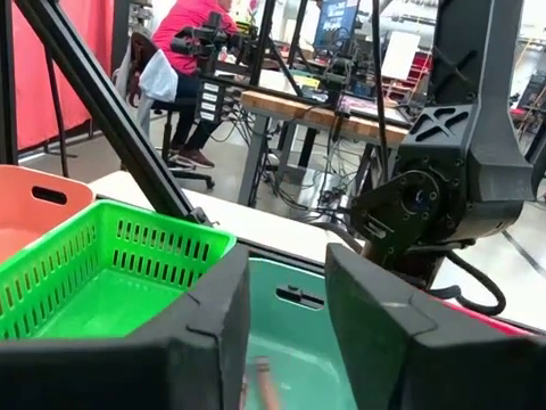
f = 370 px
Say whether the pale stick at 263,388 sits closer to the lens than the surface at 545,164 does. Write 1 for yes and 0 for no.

1

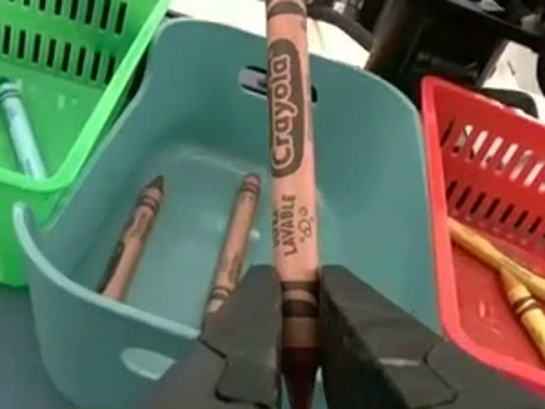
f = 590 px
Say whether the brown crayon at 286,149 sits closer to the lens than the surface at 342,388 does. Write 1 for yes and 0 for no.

0

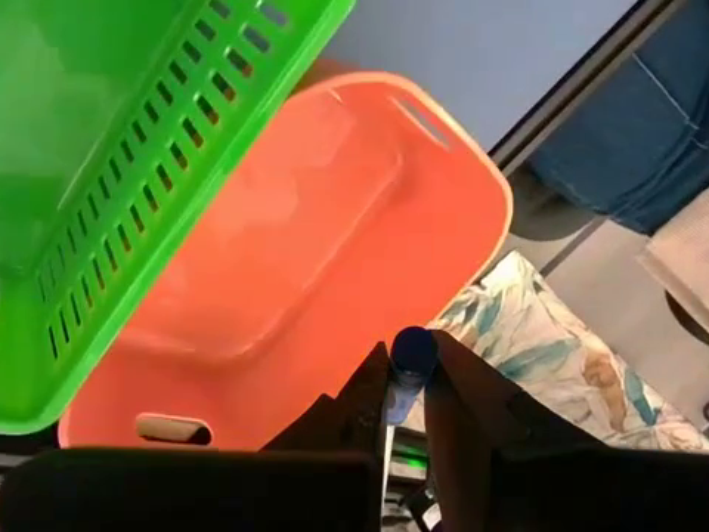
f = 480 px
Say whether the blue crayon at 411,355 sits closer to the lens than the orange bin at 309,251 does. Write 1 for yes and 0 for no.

1

